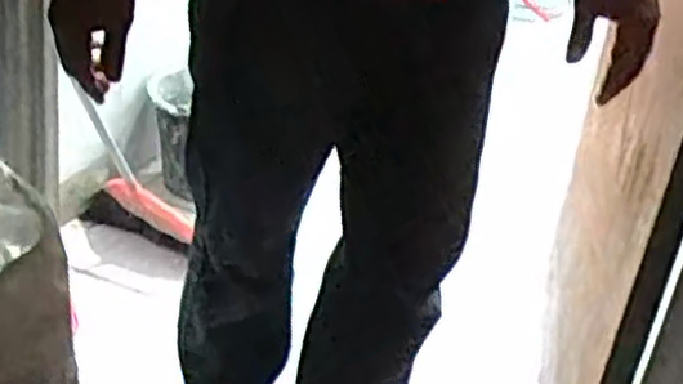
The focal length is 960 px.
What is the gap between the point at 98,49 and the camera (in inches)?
37.96

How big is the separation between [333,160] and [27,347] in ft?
1.40

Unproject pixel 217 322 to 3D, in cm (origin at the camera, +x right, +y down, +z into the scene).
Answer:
(-16.1, 16.9, 124.3)

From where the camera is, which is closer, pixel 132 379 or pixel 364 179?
pixel 364 179

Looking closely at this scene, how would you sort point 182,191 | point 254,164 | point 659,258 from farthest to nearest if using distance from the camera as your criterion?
1. point 182,191
2. point 254,164
3. point 659,258

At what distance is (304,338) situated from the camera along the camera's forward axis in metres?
1.30

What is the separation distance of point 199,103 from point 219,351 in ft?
1.22

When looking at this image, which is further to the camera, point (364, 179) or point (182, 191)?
point (182, 191)

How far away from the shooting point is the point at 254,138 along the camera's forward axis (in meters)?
1.12

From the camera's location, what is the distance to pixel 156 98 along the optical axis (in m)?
1.99

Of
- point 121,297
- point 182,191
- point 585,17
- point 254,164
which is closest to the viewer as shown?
point 585,17

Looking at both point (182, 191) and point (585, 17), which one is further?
point (182, 191)

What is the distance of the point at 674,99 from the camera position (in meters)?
1.05

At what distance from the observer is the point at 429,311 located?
1252mm

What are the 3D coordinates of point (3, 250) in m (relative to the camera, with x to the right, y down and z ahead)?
(-0.362, 0.063, 1.020)

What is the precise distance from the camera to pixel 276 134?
1123mm

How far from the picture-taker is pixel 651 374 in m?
1.05

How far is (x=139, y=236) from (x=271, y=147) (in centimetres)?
82.7

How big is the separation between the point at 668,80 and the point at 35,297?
2.509 feet

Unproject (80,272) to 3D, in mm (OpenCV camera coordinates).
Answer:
(-465, 144, 1705)

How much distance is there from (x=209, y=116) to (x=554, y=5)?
1.90 meters

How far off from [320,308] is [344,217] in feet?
0.47

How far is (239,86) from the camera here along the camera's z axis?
1.06 meters
